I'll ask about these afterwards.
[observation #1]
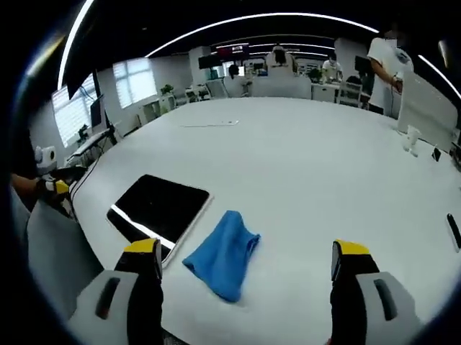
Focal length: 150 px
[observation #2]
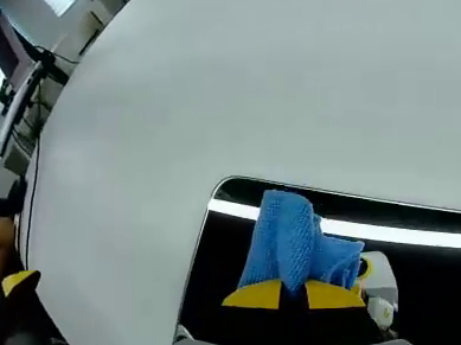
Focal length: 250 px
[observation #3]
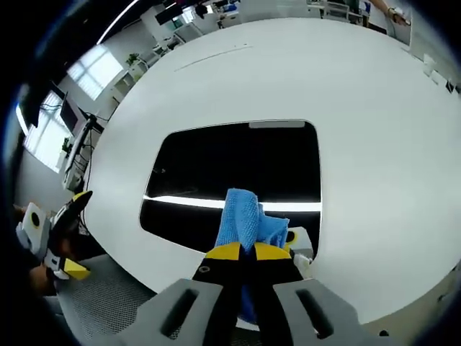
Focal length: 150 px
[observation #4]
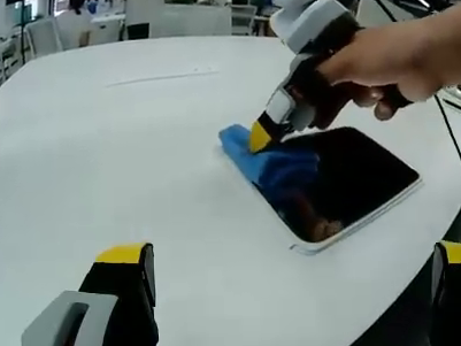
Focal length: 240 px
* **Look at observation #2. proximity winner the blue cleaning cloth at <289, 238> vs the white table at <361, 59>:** blue cleaning cloth
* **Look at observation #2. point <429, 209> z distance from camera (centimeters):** 10.2
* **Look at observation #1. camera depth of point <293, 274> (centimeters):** 13.9
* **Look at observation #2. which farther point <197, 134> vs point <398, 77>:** point <197, 134>
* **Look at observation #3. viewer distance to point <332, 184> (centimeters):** 12.3
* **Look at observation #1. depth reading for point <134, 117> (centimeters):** 348.3
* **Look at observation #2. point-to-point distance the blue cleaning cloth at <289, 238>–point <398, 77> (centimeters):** 13.9
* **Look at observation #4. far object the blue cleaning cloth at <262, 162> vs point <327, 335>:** blue cleaning cloth at <262, 162>
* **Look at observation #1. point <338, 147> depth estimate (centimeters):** 32.7
